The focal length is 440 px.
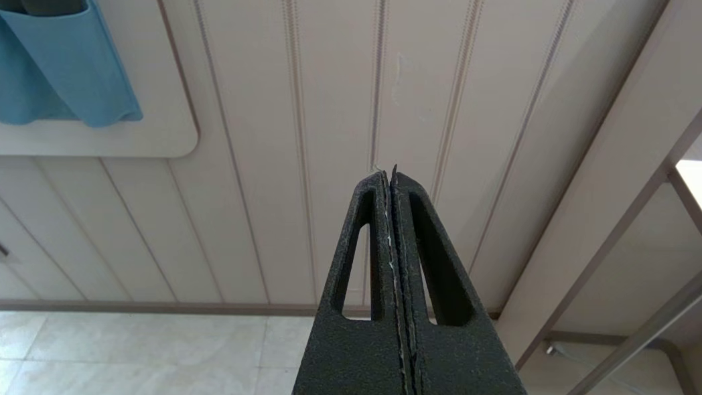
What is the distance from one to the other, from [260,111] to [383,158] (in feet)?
0.73

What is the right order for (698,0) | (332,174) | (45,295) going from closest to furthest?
(698,0) < (332,174) < (45,295)

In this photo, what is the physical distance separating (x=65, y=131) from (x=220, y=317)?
24.41 inches

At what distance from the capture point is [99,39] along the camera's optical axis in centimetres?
56.6

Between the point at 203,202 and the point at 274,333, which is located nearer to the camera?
the point at 203,202

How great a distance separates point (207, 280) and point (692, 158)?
95.3 centimetres

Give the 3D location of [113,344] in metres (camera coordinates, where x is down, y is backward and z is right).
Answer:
(0.370, -1.098, -0.597)

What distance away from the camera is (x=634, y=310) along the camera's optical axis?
3.387ft

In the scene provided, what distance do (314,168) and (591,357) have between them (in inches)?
34.47

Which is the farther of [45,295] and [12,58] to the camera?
[45,295]

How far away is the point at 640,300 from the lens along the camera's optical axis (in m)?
0.99

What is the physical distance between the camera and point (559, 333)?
1126 mm

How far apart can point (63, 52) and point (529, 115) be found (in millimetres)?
665

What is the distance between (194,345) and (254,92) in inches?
28.49

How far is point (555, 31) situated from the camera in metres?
0.59

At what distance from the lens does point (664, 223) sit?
79.9 centimetres

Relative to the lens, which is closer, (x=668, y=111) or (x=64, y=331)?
(x=668, y=111)

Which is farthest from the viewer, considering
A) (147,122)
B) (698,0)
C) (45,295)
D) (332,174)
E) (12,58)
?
(45,295)

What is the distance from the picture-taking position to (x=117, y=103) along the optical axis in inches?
25.18

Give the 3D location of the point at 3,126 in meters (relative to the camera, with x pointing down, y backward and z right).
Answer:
(-0.112, -0.692, -0.549)

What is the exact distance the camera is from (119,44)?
593 millimetres

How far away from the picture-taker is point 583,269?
2.225ft

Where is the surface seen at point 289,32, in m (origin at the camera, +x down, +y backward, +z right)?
(-0.224, -0.596, -0.083)
